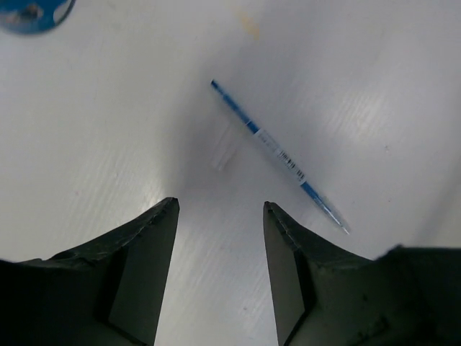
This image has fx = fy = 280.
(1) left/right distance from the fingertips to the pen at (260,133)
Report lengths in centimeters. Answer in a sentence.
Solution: To be in line with the pen at (260,133), the fingertips should slide 2.6 cm to the right.
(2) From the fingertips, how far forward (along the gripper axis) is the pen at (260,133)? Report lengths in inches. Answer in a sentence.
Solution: Counting only the direction the gripper points, the pen at (260,133) is ahead of the jaw tips by 2.6 in.
